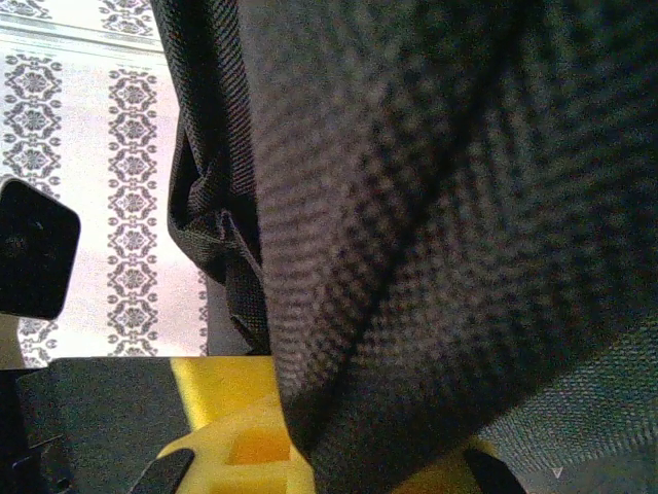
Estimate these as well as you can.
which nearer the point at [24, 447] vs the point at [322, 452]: the point at [322, 452]
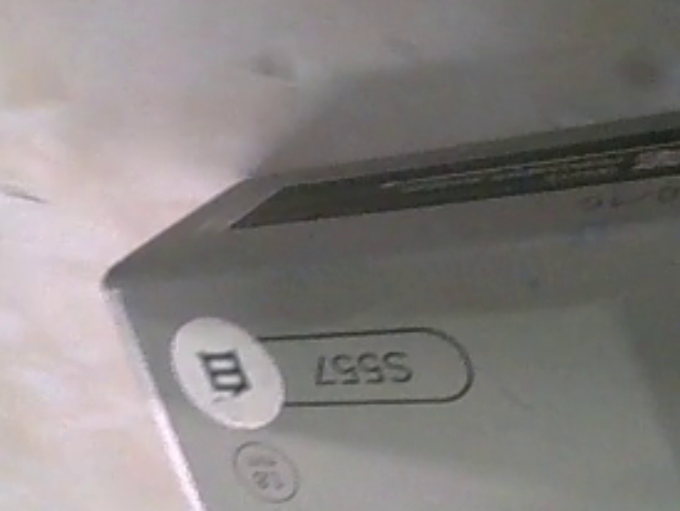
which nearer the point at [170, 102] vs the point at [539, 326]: the point at [539, 326]
